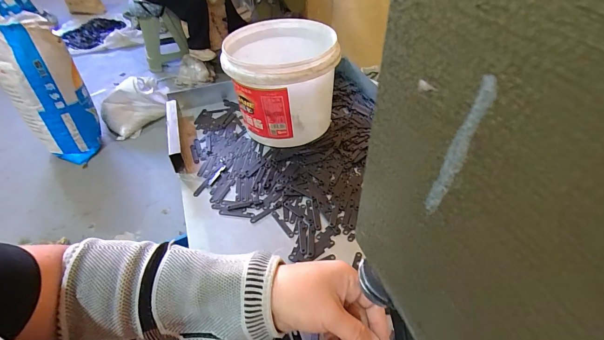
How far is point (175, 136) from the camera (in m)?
0.561
